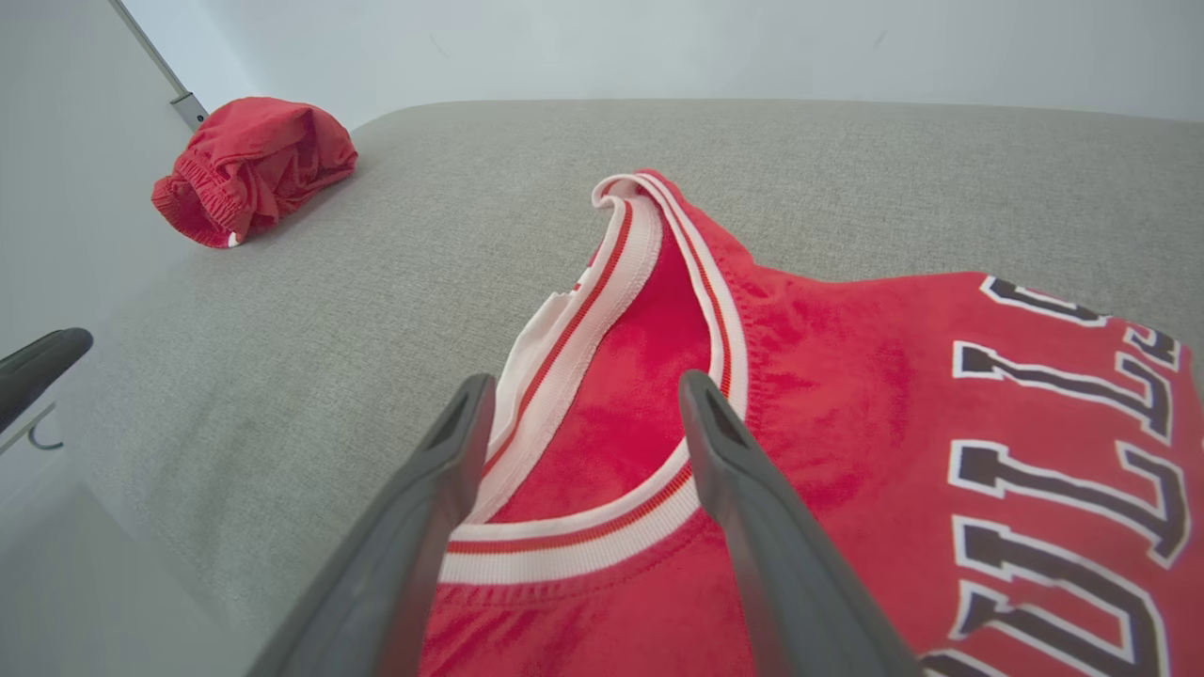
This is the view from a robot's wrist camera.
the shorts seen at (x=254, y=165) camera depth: 34 centimeters.
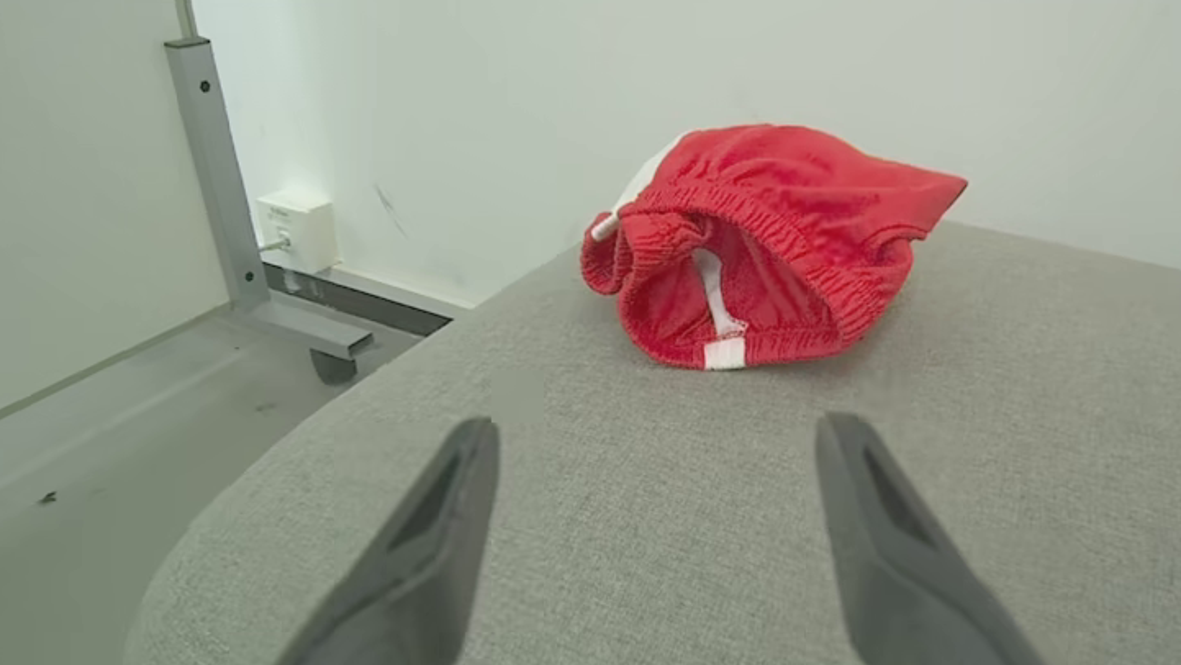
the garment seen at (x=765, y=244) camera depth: 32 centimeters.
